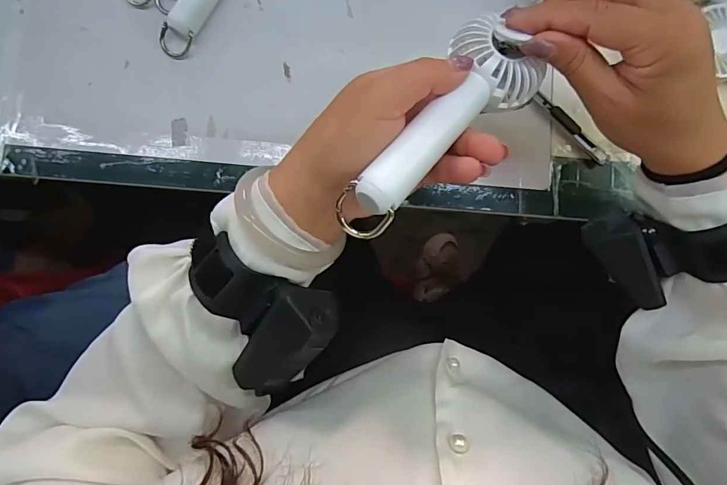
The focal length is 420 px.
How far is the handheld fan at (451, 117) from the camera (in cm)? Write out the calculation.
Opposite edges: (350, 184), (530, 38)
Actual size ≈ 12.3 cm
Size in pixels = √((530 − 350)² + (184 − 38)²) = 232 px
Distance = focal length × actual size ÷ size in pixels = 420 × 12.3 ÷ 232 = 22.3 cm
